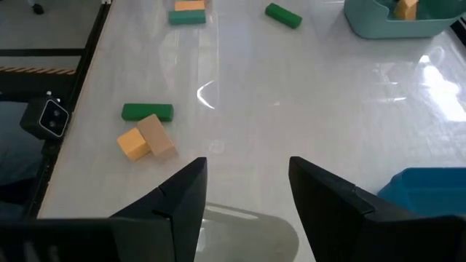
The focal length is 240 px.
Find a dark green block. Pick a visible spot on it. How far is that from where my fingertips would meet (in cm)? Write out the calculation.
Where the fingertips would meet: at (254, 169), depth: about 10.9 cm
Dark green block: at (193, 17), depth: about 46.5 cm
Forward = object depth - fingertip depth = 46.5 - 10.9 = 35.6 cm
Right of the fingertips: about -8.5 cm
Down from the fingertips: about -23.9 cm
Straight-line distance = sqrt(forward^2 + right^2 + down^2) = sqrt(35.6^2 + (-8.5)^2 + (-23.9)^2) = 43.7 cm
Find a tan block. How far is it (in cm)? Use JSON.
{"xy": [133, 144], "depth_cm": 31.3}
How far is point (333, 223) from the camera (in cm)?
7.3
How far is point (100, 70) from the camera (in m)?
0.413
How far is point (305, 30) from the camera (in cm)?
47.2
